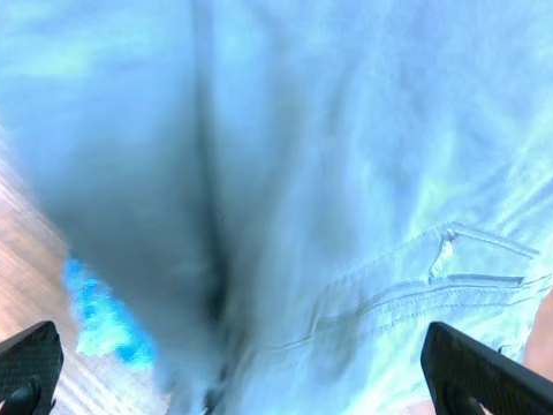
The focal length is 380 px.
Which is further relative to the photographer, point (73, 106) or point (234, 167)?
point (234, 167)

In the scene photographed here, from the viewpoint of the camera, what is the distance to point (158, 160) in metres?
0.19

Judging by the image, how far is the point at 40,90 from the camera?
0.15 meters

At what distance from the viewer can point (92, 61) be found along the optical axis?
15.7 cm

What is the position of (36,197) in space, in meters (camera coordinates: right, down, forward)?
(-0.112, -0.005, 0.165)

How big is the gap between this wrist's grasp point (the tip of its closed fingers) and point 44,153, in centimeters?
13.0

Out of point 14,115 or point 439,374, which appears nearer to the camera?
point 439,374

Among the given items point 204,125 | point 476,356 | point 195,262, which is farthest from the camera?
point 195,262

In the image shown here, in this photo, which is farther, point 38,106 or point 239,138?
point 239,138

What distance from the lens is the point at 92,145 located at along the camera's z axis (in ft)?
0.55

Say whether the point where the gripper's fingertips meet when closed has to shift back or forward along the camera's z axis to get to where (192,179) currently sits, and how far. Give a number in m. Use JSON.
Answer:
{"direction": "forward", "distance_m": 0.102}

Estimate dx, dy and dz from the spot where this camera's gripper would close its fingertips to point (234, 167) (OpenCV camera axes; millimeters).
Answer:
(-14, -55, 107)

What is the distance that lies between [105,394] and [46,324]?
0.17 meters

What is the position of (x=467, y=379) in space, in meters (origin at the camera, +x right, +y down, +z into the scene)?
(0.040, 0.036, 0.081)

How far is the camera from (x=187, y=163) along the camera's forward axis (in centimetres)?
19.3

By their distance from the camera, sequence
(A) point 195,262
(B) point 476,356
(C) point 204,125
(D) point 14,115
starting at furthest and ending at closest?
(A) point 195,262 > (C) point 204,125 > (D) point 14,115 > (B) point 476,356

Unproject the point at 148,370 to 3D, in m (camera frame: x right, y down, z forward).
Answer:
(-0.080, 0.102, 0.226)

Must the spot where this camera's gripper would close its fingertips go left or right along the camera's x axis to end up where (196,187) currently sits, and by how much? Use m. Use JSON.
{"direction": "left", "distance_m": 0.034}

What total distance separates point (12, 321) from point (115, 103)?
0.12 m

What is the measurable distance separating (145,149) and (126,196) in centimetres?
2.6

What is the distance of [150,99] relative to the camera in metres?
0.17

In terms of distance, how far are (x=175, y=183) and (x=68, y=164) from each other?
2.06 inches

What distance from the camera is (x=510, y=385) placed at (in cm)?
6.9

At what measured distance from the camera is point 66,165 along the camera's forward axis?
16.6 cm

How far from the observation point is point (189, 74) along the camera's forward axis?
0.581 ft

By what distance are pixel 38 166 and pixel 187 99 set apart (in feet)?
0.25

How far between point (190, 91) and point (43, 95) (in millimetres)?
65
